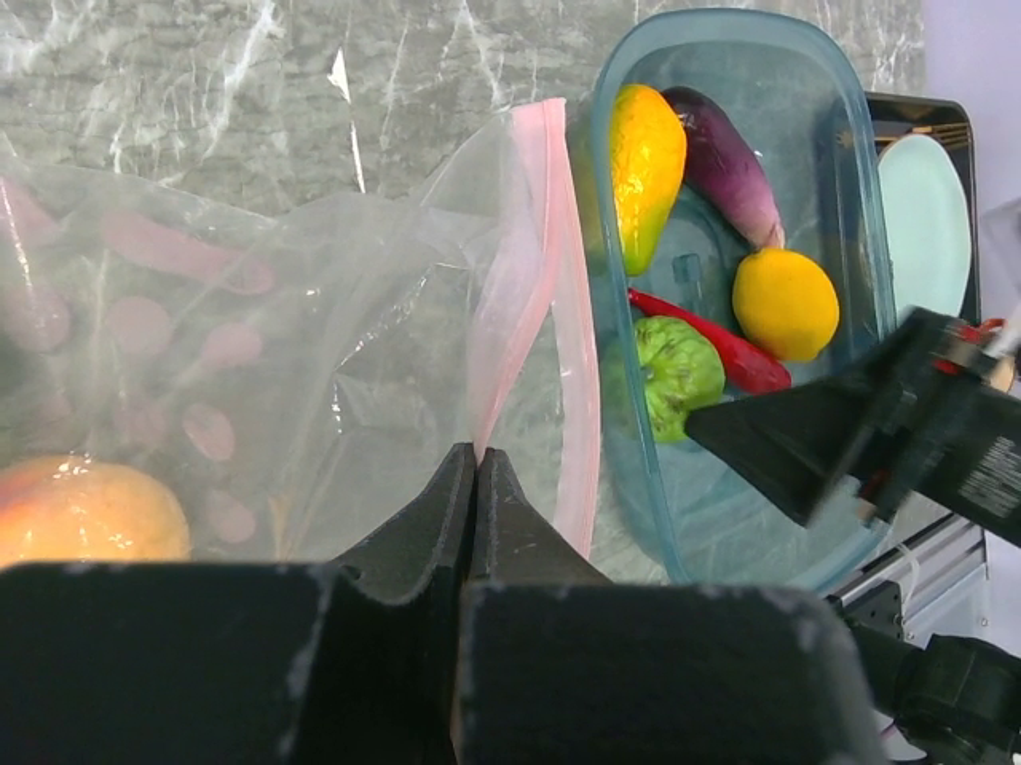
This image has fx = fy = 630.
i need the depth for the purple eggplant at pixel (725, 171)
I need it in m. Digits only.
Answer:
0.408
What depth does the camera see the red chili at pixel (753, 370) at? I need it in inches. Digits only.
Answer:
17.0
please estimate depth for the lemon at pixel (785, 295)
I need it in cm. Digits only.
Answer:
42.6
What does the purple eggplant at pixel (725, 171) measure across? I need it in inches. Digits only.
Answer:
1.8
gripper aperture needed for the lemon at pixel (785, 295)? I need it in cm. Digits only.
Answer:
7.3
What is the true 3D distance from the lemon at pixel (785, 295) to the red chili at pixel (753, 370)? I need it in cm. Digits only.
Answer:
5.5
